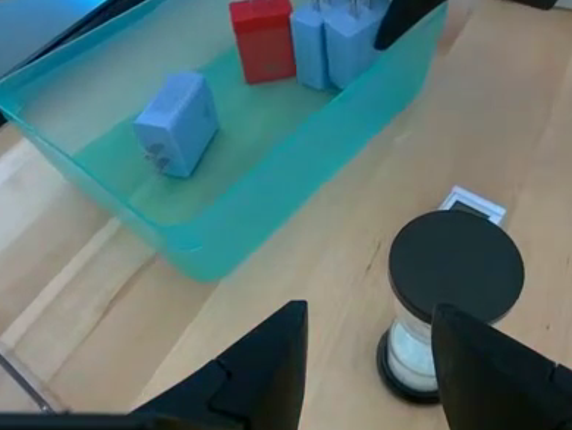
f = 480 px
Q1. How wide is the blue block seen at <178, 122> where the fingers would close on it?
A1. About 4.9 cm.

Q2. Compare the blue block seen at <178, 122> with the black round cap seen at <455, 257>: which one is closer to the camera?
A2. The black round cap.

Q3. How distant is the black round cap seen at <455, 257> from the blue block seen at <178, 122>?
A3. About 20.9 cm.

